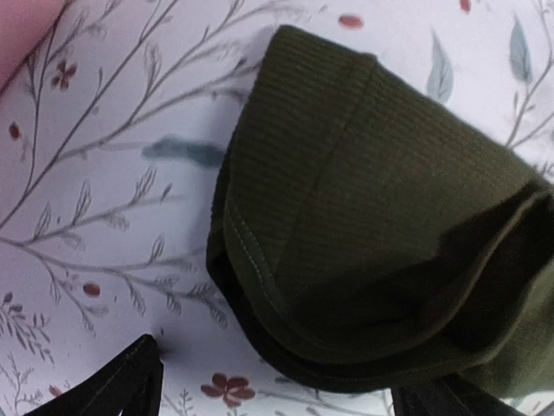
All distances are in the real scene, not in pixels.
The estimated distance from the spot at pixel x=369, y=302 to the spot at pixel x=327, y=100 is 6 centimetres.
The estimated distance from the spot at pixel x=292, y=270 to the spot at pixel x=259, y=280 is 1 centimetre.
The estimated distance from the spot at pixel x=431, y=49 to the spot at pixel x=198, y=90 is 8 centimetres.
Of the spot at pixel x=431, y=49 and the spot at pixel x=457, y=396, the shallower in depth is the spot at pixel x=457, y=396.
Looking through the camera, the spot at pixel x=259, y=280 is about 8 centimetres away.
